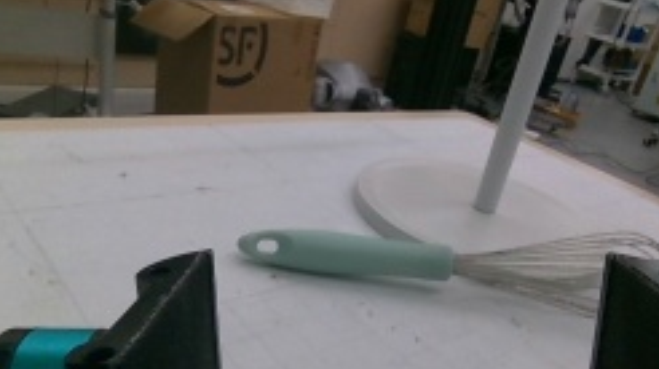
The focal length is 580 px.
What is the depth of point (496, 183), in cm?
45.8
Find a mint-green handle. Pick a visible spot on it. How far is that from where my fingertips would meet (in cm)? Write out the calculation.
Where the fingertips would meet: pixel (400, 300), depth: about 11.4 cm
Mint-green handle: pixel (320, 252), depth: about 34.4 cm
Forward = object depth - fingertip depth = 34.4 - 11.4 = 23.0 cm
Right of the fingertips: about -2.8 cm
Down from the fingertips: about -1.3 cm
Distance = sqrt(forward^2 + right^2 + down^2) = sqrt(23.0^2 + (-2.8)^2 + (-1.3)^2) = 23.2 cm
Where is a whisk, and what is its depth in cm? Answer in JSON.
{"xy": [550, 271], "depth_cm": 39.8}
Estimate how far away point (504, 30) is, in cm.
358.7
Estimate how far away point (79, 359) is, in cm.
6.9
